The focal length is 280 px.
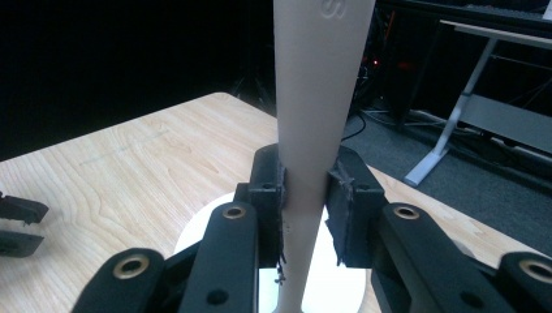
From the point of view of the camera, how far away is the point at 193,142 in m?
0.499

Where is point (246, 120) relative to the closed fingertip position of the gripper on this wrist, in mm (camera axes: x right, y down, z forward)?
(-67, -78, 461)

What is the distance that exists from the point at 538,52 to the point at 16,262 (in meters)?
1.818

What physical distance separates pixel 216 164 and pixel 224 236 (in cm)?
40.1

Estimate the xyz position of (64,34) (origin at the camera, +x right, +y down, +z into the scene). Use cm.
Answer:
(-75.4, -43.4, 100.3)

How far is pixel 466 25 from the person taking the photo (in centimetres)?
82.8

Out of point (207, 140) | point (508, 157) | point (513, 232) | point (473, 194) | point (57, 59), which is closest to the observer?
point (207, 140)

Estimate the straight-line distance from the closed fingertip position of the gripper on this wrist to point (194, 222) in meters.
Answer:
0.266

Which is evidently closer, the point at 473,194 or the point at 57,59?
the point at 57,59

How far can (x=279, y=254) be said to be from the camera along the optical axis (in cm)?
8.1

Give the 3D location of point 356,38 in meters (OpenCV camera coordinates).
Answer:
(0.018, -0.027, 0.064)

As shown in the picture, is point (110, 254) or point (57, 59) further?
point (57, 59)

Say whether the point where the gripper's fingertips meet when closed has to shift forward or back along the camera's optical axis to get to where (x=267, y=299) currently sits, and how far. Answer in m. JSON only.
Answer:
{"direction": "forward", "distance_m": 0.162}

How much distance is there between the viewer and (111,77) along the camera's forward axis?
1175 mm

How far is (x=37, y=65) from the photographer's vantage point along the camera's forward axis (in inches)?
38.65

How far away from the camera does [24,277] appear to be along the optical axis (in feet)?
0.938

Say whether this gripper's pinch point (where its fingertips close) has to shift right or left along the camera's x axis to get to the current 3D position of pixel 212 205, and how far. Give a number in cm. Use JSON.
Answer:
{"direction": "left", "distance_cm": 9.1}

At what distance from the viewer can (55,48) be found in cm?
99.8

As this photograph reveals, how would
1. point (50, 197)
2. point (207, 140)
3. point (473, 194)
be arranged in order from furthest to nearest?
point (473, 194) > point (207, 140) > point (50, 197)

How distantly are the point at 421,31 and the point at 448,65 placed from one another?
0.359 m

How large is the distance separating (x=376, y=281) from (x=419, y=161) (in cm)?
166.4

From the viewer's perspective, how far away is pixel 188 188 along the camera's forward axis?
1.333 ft

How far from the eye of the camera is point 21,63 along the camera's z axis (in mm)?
943

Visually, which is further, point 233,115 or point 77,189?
point 233,115

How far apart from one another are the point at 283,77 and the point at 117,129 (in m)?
0.530

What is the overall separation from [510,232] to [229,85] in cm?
150.7

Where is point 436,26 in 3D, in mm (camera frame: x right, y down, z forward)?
(750, -601, 1307)
